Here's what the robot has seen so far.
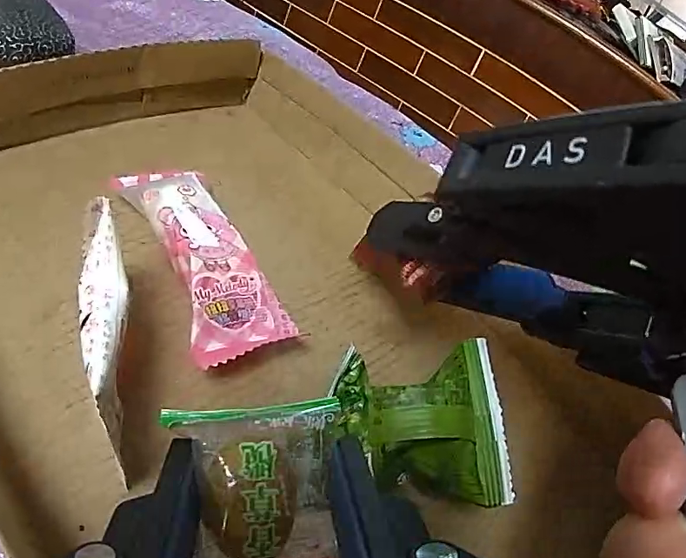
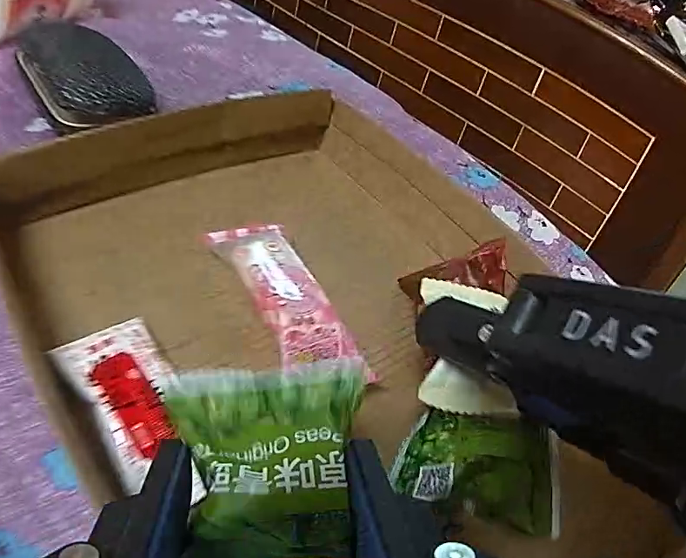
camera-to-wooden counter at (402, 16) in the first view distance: 33 in
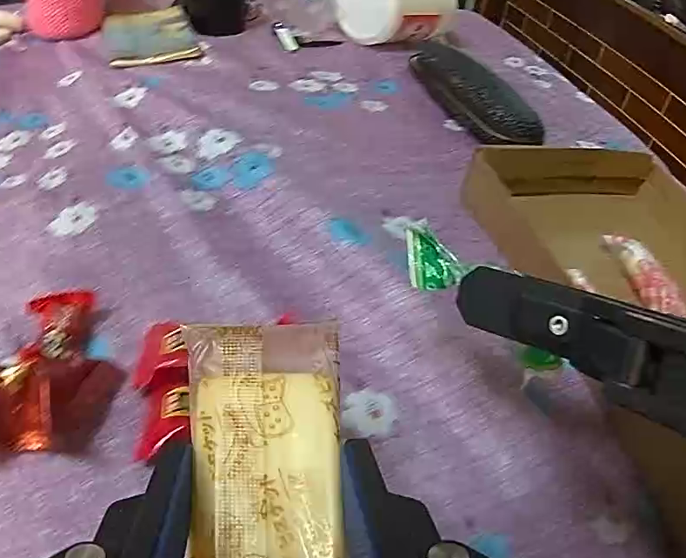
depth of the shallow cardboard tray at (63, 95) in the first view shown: 8 in
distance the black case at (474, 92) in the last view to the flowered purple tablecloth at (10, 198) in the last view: 13 in
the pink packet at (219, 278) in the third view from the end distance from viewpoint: 7 in
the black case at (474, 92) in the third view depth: 16 in
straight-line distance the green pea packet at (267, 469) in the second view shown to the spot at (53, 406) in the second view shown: 3 in
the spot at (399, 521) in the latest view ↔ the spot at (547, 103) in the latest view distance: 20 in
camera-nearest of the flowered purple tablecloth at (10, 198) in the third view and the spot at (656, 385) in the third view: The spot at (656, 385) in the third view
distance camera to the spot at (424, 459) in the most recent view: 8 in
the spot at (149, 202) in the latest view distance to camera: 11 in
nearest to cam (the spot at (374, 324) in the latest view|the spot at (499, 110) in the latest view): The spot at (374, 324) in the latest view
